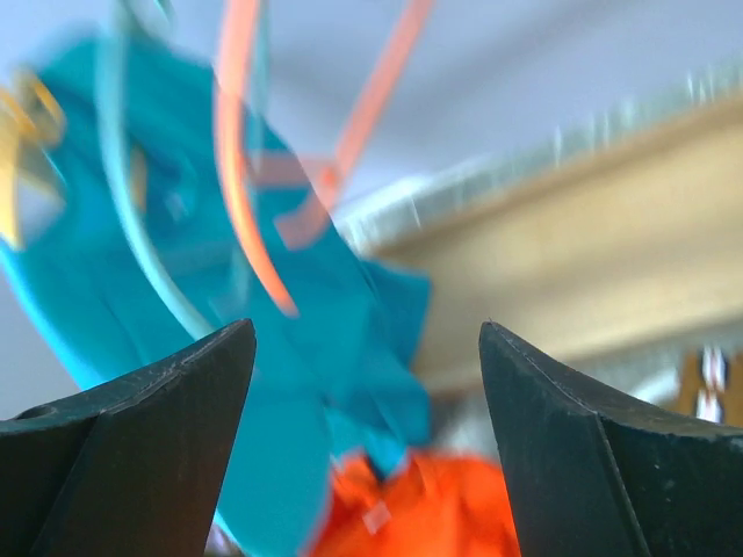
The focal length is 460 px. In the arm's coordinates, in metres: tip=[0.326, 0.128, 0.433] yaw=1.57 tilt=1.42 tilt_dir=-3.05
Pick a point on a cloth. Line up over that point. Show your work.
Cloth: pixel (445, 507)
Going straight down, the gripper lands at: (612, 468)
Offset right in the picture ≈ -0.140 m
Offset up in the picture ≈ -0.034 m
Picture right, in the arm's axes = (cos(yaw), sin(yaw)) = (cos(1.57), sin(1.57)) = (0.001, 1.000)
Picture up, in the arm's axes = (-sin(yaw), cos(yaw)) = (-1.000, 0.001)
Move = offset right × picture right + offset up × picture up = -0.140 × (0.001, 1.000) + (-0.034) × (-1.000, 0.001) = (0.034, -0.140) m
Target = tip + move = (0.326, 0.128) + (0.034, -0.140) = (0.360, -0.012) m
Length of the move = √(0.034² + (-0.140)²) = 0.144 m
Already lined up (within 0.02 m)? 0.144 ≥ 0.02, so no
